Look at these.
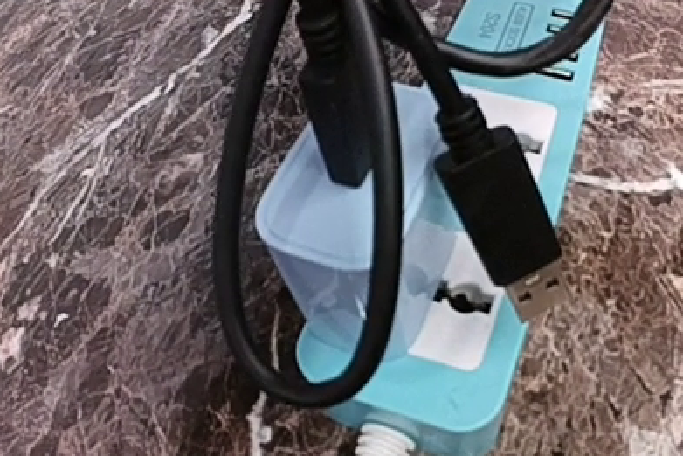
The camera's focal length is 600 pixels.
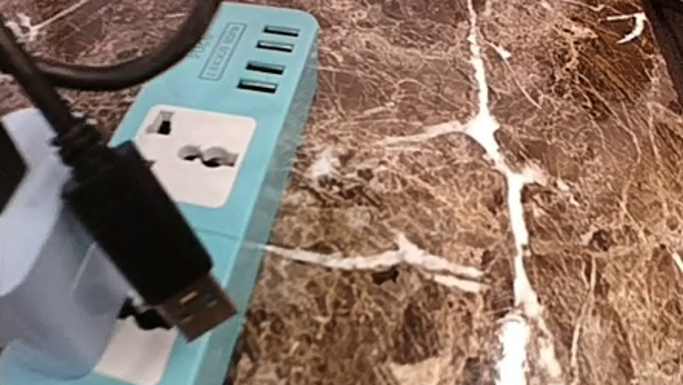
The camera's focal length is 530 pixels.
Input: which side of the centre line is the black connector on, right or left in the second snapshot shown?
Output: left
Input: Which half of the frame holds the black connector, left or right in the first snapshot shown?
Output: right
